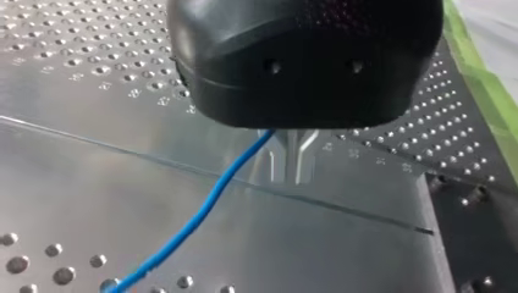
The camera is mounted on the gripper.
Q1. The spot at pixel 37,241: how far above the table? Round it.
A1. About 0 cm

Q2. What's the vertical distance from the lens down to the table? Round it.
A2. About 16 cm

